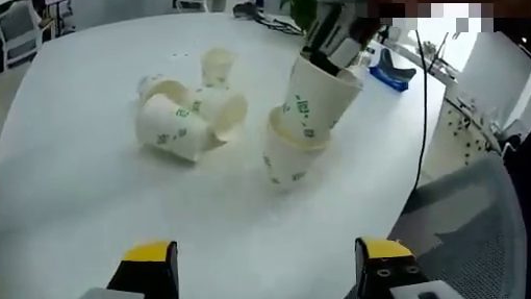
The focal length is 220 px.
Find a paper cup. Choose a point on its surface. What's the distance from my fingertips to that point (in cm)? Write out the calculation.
Where the fingertips would meet: pixel (259, 225), depth ~ 12.4 cm
Paper cup: pixel (167, 125), depth ~ 24.5 cm
Forward = object depth - fingertip depth = 24.5 - 12.4 = 12.1 cm
Right of the fingertips ~ -11.3 cm
Down from the fingertips ~ -6.8 cm
Total distance = sqrt(forward**2 + right**2 + down**2) = sqrt(12.1**2 + (-11.3)**2 + (-6.8)**2) = 17.9 cm
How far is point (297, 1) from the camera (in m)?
0.742
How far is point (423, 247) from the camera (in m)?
0.296
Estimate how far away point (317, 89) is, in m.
0.188
